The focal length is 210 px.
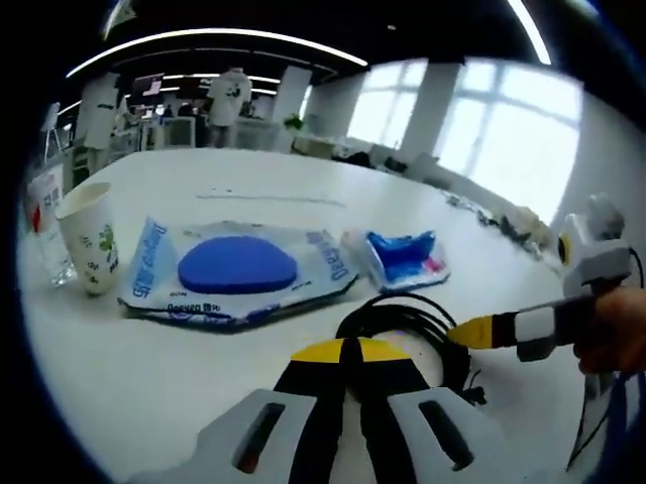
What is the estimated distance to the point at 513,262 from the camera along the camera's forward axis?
1.569ft

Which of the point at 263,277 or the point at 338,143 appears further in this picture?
the point at 338,143

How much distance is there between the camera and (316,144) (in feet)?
10.01

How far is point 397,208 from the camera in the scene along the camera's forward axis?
1.759 feet

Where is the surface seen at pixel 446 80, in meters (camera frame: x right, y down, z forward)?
(1.406, -2.322, 2.015)

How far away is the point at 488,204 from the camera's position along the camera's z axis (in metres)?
1.88

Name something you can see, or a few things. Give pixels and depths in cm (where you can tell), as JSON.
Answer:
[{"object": "paper cup", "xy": [89, 237]}, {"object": "blue-pink pouch", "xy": [404, 256], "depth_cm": 26.7}, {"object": "white table", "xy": [251, 192], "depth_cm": 36.6}, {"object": "clear container", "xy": [46, 217]}, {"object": "blue oval lid", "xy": [237, 267], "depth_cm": 16.9}, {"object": "person", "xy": [231, 96], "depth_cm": 162.7}]

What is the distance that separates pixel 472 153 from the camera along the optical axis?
6.460 ft

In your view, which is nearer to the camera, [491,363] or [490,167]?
[491,363]

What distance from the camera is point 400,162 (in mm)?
2392

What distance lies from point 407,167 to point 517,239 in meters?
1.73

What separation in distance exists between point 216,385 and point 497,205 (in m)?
2.43

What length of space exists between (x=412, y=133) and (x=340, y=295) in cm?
322.3

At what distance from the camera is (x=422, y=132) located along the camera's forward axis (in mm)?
2553

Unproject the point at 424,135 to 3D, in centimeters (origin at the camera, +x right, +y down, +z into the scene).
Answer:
(110.7, -156.5, 253.4)

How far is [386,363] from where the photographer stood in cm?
8.0

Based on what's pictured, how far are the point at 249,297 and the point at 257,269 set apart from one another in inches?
1.19

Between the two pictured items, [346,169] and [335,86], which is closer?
[346,169]
